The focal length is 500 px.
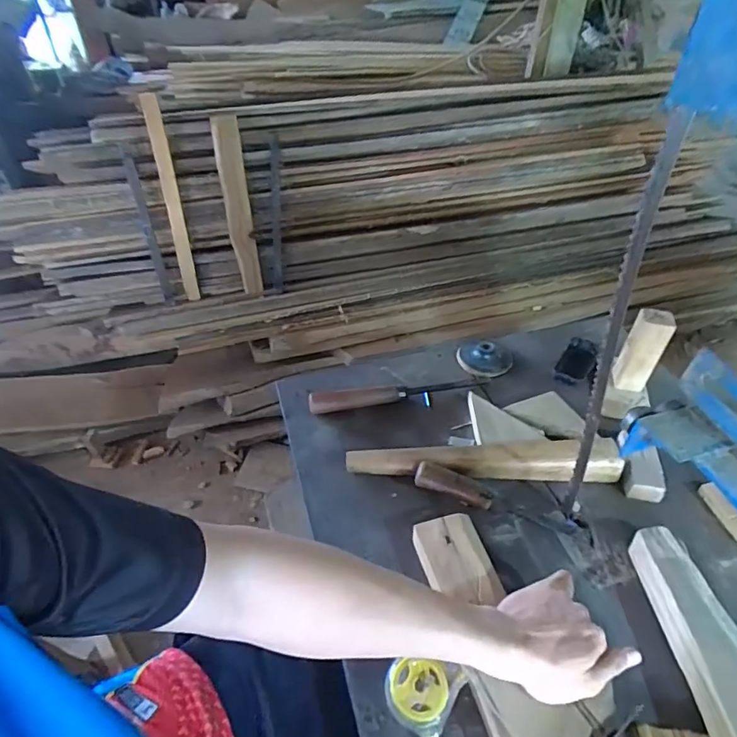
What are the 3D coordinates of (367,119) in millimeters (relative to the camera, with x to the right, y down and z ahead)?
(-3, -807, 1631)

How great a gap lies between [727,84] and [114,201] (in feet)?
5.256

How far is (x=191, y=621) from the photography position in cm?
35.2

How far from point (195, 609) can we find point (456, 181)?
1618 mm

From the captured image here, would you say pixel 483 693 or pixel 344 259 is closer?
pixel 483 693

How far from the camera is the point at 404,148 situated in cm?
164.4

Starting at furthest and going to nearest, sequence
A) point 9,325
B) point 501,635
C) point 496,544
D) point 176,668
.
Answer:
point 9,325 > point 496,544 > point 176,668 > point 501,635

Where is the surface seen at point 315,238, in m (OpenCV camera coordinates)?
(-0.172, -0.425, 1.648)

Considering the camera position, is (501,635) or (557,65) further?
(557,65)

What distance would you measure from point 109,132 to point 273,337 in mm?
797

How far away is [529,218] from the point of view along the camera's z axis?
5.752 ft

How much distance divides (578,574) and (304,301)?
1213 millimetres

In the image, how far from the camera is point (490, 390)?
2.639 feet

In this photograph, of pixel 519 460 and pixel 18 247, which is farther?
pixel 18 247

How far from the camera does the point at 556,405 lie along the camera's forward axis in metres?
0.768

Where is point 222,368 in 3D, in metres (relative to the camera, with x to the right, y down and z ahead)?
(-0.482, -0.001, 1.665)

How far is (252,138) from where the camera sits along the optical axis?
1.551m

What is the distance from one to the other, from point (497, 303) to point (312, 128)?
2.750ft

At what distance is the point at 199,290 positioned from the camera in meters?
1.617

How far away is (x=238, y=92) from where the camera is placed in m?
2.387

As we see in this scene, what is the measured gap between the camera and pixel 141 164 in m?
1.479

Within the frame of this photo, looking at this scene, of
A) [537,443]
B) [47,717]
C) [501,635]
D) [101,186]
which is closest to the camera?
[47,717]

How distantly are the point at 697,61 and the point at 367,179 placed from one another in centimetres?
140.8
